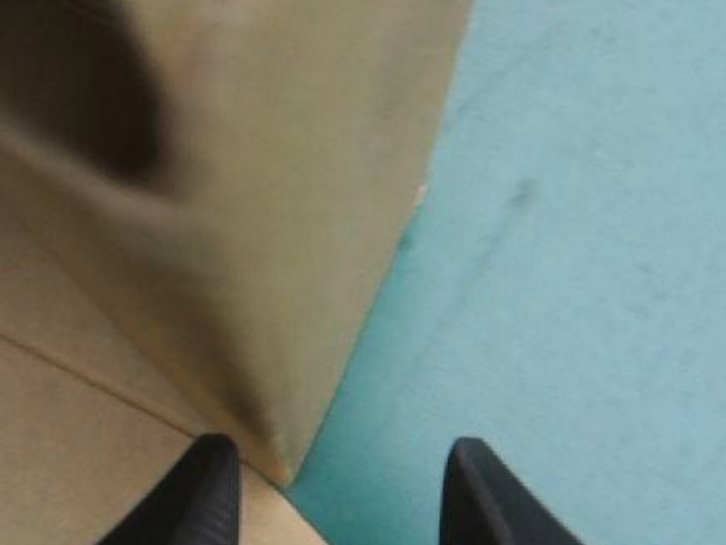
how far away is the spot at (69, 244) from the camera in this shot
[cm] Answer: Roughly 21.8cm.
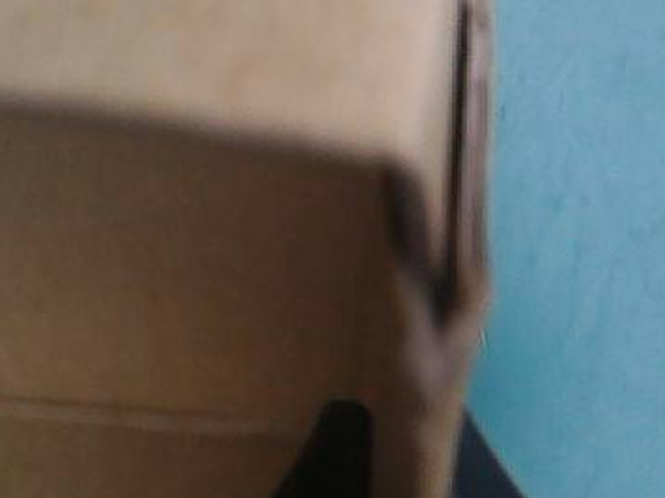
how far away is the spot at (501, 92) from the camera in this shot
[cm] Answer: Roughly 23.4cm.
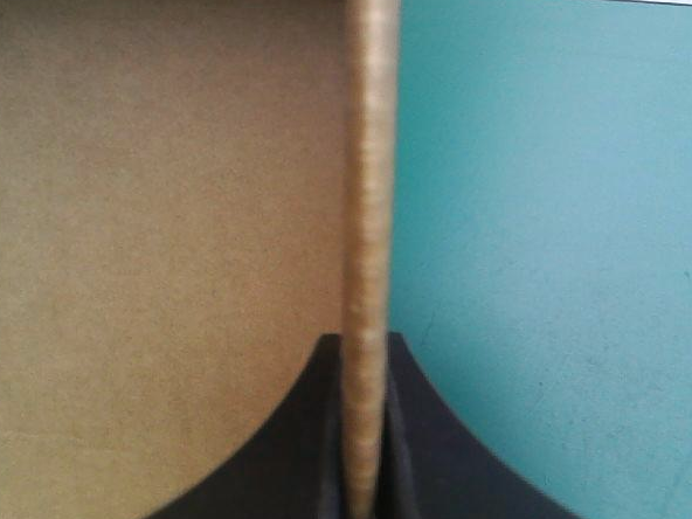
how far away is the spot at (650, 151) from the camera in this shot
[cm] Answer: Roughly 39.6cm.
